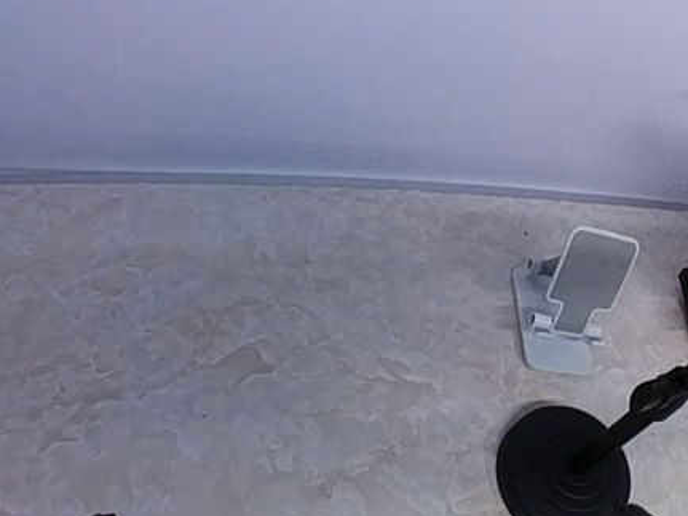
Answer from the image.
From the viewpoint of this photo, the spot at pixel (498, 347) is 454 millimeters away.
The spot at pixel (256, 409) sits 380 millimeters from the camera.
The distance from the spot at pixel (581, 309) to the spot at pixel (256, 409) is 269 millimeters.
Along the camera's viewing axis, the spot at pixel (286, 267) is 470 millimeters out.
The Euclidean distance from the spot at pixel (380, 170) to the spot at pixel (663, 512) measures 425 millimeters.
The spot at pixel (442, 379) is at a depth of 425 millimeters.
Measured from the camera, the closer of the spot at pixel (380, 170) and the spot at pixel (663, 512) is the spot at pixel (663, 512).
